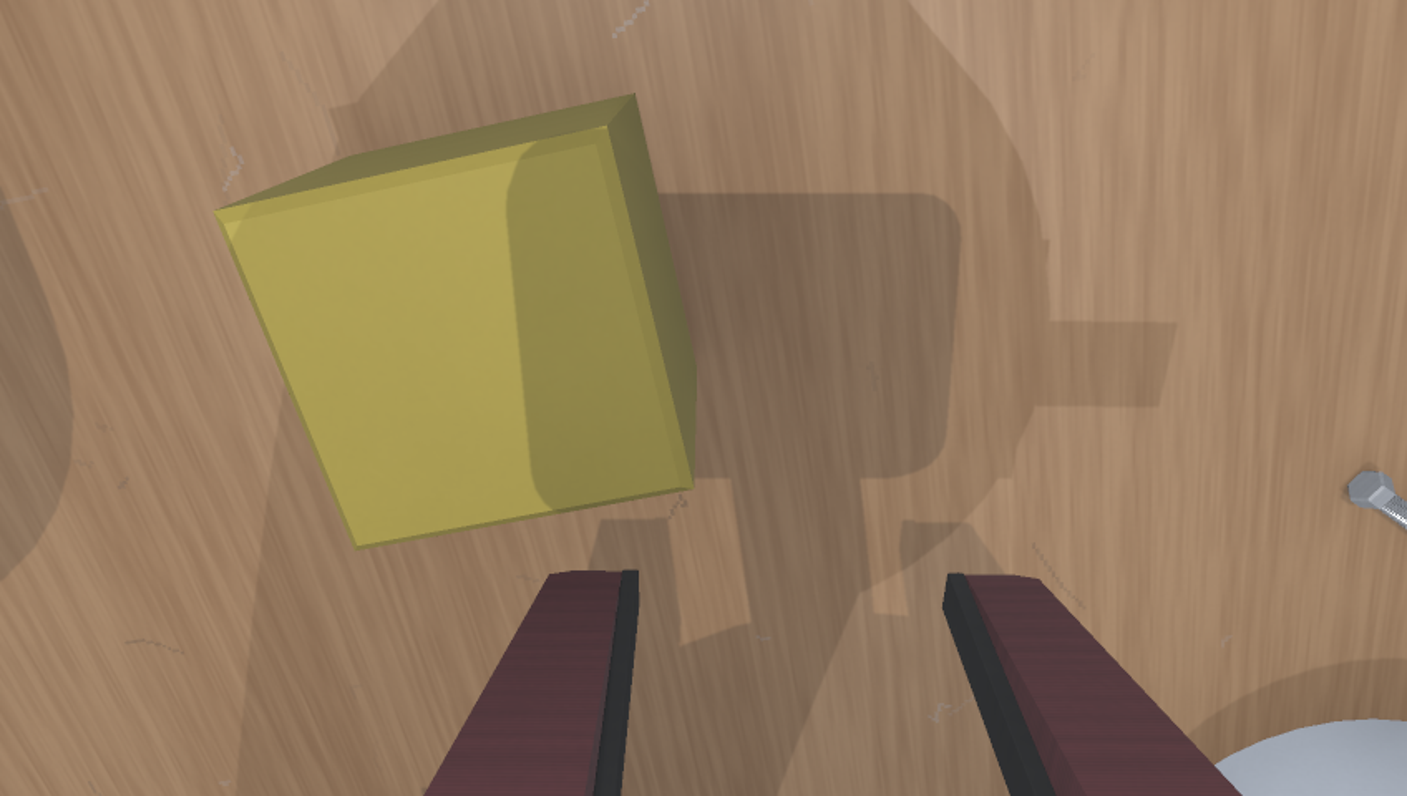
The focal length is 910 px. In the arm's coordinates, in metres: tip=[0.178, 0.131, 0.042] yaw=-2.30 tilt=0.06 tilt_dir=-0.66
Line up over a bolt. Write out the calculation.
Bolt: pixel (1377, 495)
Spot straight below the gripper: (771, 450)
Offset right in the image ≈ 0.082 m
Offset up in the image ≈ -0.003 m
Image right, in the arm's axes = (cos(yaw), sin(yaw)) = (cos(-2.30), sin(-2.30)) = (-0.666, -0.746)
Image up, in the arm's axes = (-sin(yaw), cos(yaw)) = (0.746, -0.666)
Move = offset right × image right + offset up × image up = 0.082 × (-0.666, -0.746) + (-0.003) × (0.746, -0.666) = (-0.057, -0.059) m
Goal = tip + move = (0.178, 0.131) + (-0.057, -0.059) = (0.121, 0.072) m
Length of the move = √((-0.057)² + (-0.059)²) = 0.082 m
Lined up to begin with (within 0.02 m)? 0.082 ≥ 0.02, so no
